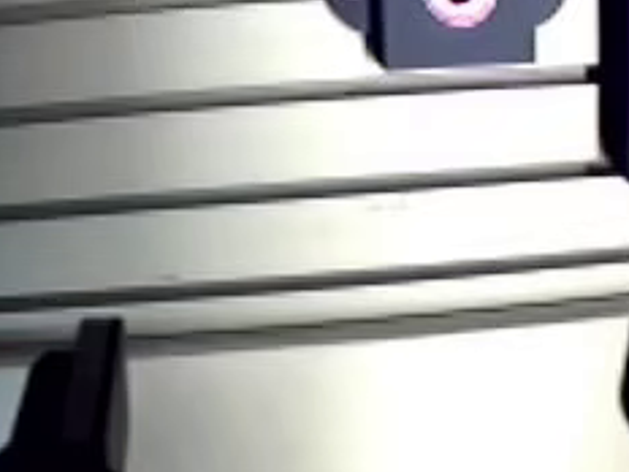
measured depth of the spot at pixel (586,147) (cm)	53
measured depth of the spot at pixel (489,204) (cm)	54
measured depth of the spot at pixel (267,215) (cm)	52
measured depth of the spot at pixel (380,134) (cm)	52
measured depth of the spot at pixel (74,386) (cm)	14
